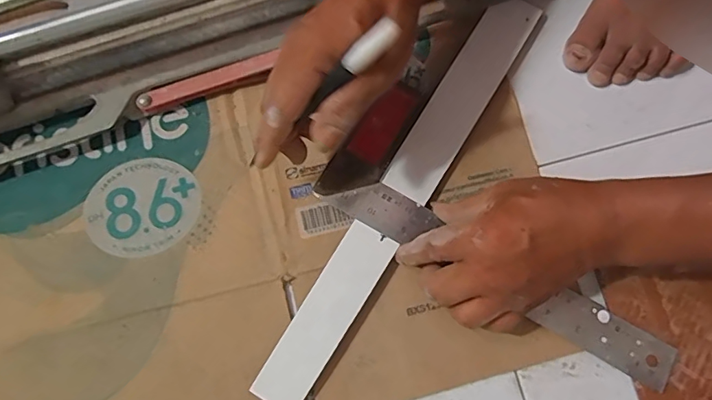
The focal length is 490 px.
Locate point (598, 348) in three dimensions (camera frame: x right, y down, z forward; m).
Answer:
(0.181, 0.111, 0.349)

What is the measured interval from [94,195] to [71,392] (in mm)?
150

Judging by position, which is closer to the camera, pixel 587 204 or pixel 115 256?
pixel 587 204

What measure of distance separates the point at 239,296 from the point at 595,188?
10.55 inches

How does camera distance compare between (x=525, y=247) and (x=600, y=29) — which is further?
(x=600, y=29)

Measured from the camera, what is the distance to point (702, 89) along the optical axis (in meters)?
0.417

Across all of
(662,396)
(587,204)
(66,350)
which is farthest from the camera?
(66,350)

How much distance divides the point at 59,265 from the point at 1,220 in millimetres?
61

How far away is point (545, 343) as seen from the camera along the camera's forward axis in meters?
0.366

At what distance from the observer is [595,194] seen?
0.996 feet

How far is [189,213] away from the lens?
40.1cm

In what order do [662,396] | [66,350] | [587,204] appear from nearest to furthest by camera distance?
1. [587,204]
2. [662,396]
3. [66,350]

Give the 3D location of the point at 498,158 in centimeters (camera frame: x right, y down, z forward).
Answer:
(12.1, -3.5, 40.5)

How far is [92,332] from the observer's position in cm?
38.0

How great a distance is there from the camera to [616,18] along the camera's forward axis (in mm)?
407

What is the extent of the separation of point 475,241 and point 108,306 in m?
0.280

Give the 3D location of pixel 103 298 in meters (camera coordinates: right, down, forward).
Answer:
(-0.192, 0.076, 0.385)

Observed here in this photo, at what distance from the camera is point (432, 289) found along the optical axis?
1.079 ft

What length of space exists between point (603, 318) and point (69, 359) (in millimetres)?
402

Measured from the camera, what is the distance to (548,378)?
36.1 centimetres

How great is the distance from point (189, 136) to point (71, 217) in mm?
112

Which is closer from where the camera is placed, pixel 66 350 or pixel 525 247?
pixel 525 247

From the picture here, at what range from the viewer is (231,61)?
1.364 ft
